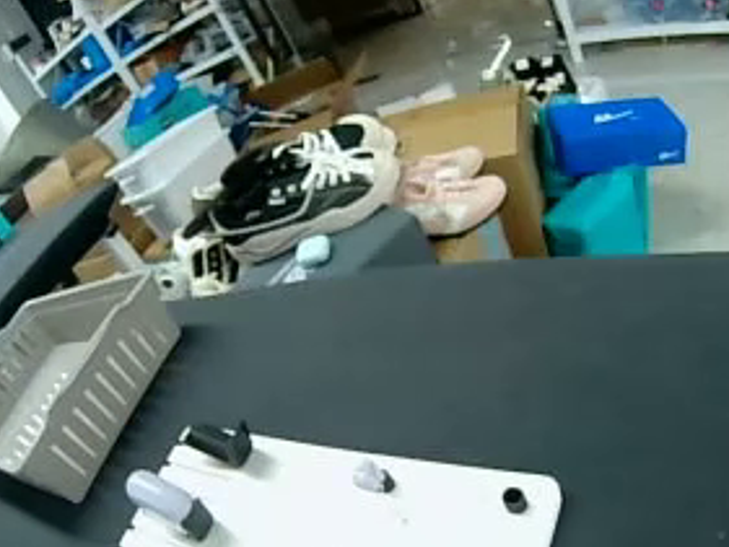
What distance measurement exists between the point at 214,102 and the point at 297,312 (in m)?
2.754

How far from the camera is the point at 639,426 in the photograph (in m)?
0.267

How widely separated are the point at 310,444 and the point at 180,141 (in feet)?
5.566

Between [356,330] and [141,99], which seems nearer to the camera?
[356,330]

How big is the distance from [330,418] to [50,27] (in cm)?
498.7

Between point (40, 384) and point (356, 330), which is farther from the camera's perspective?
point (40, 384)

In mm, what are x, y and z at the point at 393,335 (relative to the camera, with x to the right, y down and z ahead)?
(22, 47, 414)

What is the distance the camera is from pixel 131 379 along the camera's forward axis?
1.639 ft

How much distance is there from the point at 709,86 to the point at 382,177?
208.1cm

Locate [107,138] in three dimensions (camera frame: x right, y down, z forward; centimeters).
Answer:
(-136.0, -76.8, 265.8)

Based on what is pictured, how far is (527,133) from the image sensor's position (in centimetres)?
125.7

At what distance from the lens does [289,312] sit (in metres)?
0.502

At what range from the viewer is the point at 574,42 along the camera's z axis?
104.49 inches

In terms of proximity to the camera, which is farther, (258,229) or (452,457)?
(258,229)

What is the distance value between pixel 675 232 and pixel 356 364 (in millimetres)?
1397

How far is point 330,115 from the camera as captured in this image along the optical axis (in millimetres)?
2549

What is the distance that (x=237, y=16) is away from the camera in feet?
10.719

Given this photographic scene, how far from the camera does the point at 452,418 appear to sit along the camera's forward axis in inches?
12.92

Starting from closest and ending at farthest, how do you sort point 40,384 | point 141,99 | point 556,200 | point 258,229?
point 40,384, point 258,229, point 556,200, point 141,99

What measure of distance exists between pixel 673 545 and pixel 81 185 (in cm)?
239.7

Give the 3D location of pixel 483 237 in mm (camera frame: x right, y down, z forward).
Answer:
(214, -69, 976)

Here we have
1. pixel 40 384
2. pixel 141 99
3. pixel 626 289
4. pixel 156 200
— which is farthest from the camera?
pixel 141 99

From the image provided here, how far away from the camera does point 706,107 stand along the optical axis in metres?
1.912
